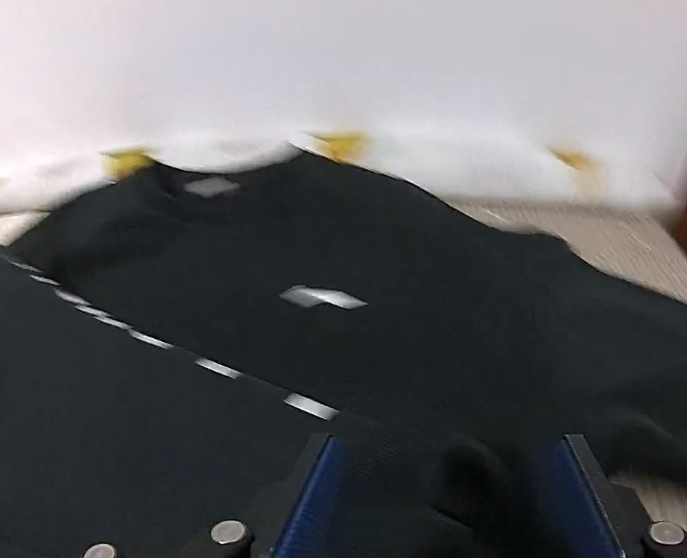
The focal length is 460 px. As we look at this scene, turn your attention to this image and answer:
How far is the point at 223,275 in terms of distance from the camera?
0.358 m

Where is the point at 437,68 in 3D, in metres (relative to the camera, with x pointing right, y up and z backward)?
(0.087, 0.220, -0.435)

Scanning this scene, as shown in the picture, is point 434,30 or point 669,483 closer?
point 669,483

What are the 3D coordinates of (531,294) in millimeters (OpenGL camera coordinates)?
(130, -10, -302)

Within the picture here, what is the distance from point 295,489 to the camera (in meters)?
0.090

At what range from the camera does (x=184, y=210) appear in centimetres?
42.1

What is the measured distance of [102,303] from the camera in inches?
13.20

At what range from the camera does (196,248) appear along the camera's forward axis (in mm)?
386

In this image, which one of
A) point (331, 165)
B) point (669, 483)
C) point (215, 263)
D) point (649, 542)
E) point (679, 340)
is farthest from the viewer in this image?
point (331, 165)

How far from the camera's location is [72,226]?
0.400 meters

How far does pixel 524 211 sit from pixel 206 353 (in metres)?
0.335

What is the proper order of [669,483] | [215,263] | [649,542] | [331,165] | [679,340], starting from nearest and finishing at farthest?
[649,542], [669,483], [679,340], [215,263], [331,165]

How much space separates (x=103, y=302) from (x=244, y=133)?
242mm

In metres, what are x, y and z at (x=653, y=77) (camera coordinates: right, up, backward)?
(0.337, 0.247, -0.405)

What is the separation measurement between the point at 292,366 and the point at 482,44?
0.366 meters

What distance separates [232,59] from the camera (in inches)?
17.28

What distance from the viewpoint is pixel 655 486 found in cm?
19.4

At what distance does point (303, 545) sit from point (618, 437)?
192 mm

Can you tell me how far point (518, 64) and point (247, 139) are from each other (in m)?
0.296

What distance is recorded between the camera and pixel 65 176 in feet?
1.534

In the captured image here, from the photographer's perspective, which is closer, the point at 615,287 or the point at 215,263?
the point at 615,287

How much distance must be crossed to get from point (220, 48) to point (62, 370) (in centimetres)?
34.2
